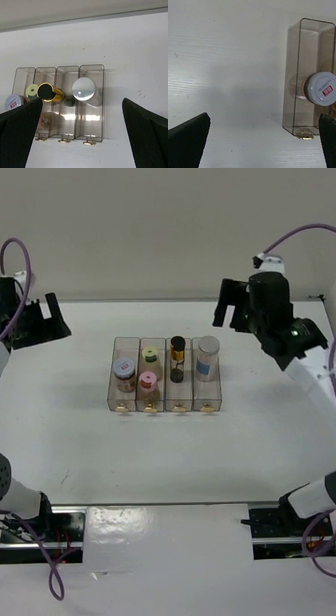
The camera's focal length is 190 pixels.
Q1. Depth reading at the rack at pixel (304, 117)?
A1. 43.8 cm

Q2. Looking at the gripper, is the rack at pixel (304, 117) off to its left or its right?
A2. right

